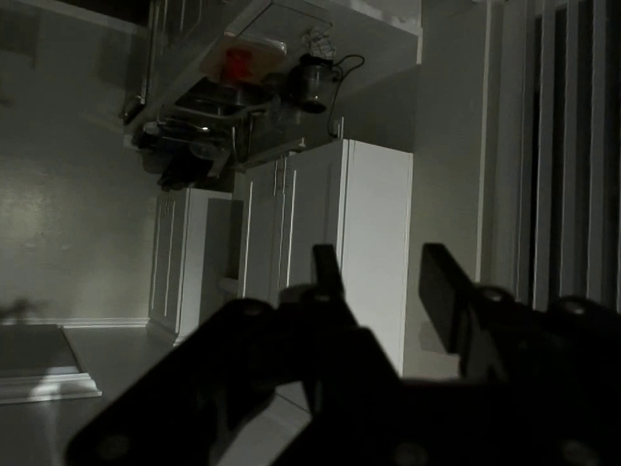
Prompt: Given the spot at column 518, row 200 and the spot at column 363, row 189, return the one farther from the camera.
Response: spot at column 363, row 189

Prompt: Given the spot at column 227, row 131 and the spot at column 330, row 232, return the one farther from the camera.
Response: spot at column 227, row 131

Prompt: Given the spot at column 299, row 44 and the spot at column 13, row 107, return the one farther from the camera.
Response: spot at column 13, row 107

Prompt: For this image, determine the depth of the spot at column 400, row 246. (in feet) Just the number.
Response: 6

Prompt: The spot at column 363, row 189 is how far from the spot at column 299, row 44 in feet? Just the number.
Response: 2

